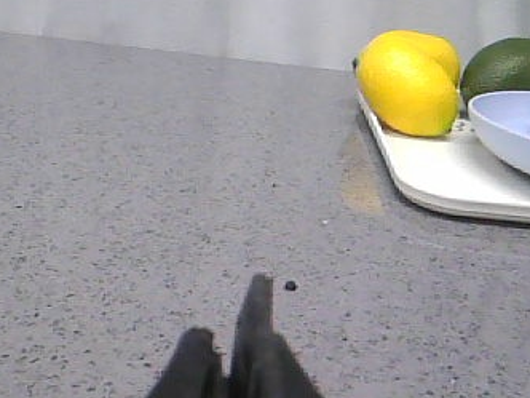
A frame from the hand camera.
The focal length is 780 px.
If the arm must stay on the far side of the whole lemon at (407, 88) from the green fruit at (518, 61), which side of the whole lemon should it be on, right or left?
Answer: Left.
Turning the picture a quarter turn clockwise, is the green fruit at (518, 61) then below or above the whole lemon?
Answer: Below.
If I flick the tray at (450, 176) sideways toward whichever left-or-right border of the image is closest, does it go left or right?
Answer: Right.
